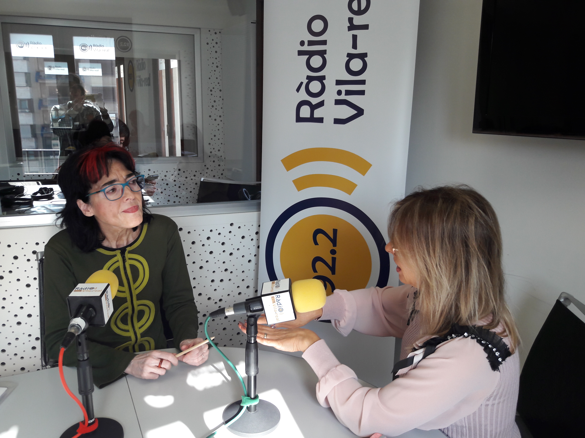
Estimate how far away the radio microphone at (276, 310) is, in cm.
104.3
